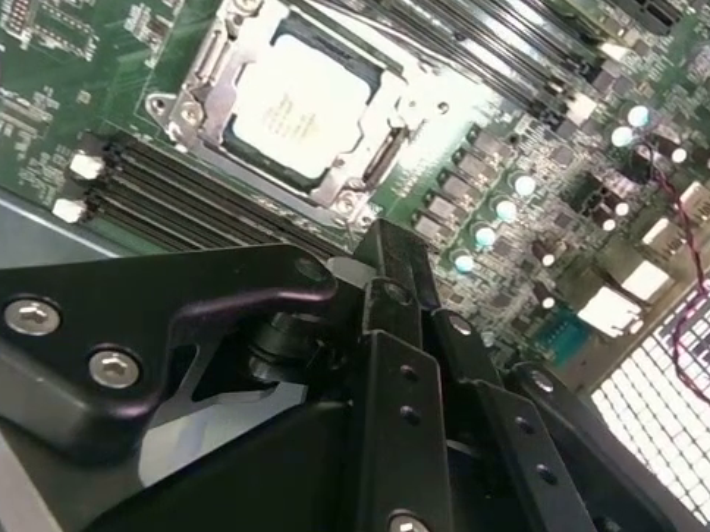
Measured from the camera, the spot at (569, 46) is 22 centimetres away.
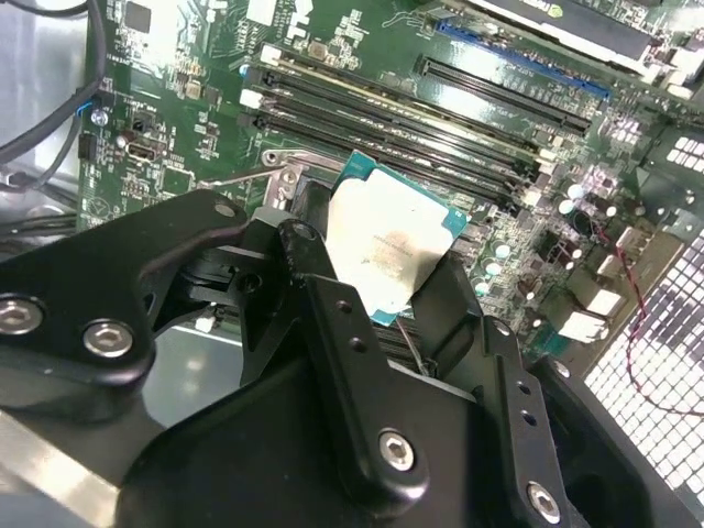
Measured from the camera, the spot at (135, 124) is 22 centimetres away.
